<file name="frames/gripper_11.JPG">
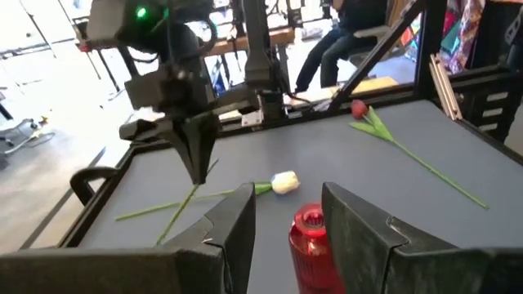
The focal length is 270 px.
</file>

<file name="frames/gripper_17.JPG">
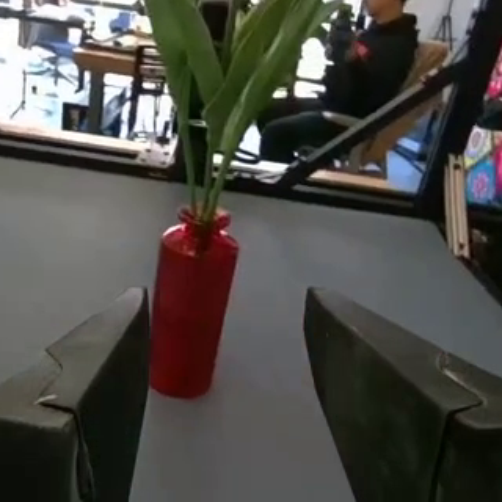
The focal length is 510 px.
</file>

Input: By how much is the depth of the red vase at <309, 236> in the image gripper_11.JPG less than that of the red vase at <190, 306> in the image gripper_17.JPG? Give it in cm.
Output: 10.7 cm
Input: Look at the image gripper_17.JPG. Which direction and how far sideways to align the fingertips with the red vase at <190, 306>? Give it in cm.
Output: Left 0.5 cm
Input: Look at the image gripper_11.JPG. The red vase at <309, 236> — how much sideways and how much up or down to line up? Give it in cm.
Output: Right 2.7 cm / down 9.0 cm
